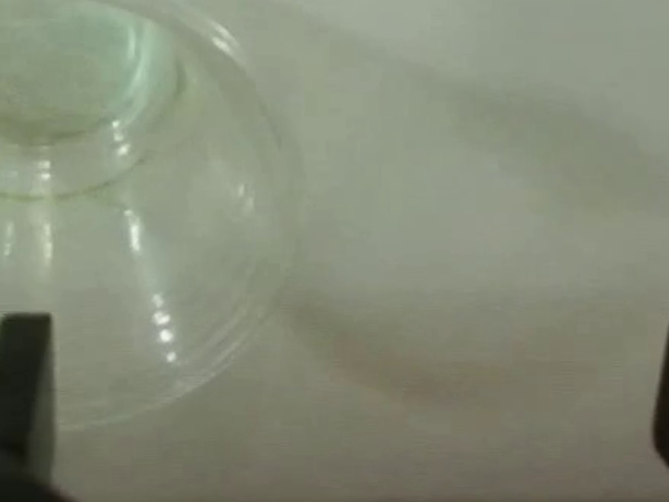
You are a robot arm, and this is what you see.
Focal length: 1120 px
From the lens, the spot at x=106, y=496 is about 344 millimeters away.
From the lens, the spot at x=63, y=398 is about 282 millimeters away.
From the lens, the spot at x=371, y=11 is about 262 millimeters away.
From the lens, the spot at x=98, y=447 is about 330 millimeters away.
